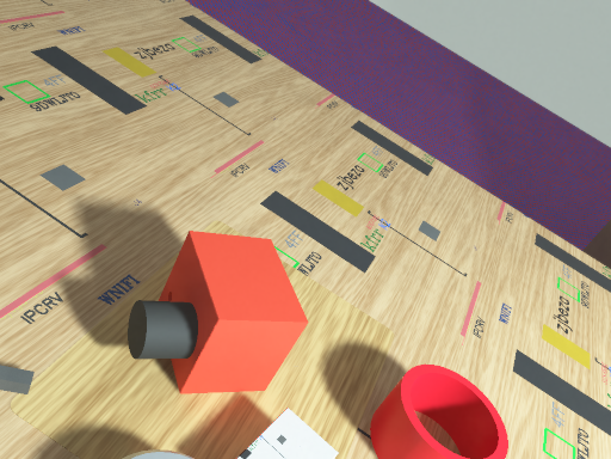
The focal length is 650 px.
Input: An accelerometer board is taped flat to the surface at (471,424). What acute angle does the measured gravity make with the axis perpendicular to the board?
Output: 90 degrees
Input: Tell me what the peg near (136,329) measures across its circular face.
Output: 0.039 m
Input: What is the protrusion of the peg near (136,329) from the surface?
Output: 0.036 m
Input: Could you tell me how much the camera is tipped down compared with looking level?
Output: 32 degrees
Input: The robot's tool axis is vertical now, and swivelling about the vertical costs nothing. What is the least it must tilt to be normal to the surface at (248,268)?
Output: 0 degrees
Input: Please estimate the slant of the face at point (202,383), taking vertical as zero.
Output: 0 degrees
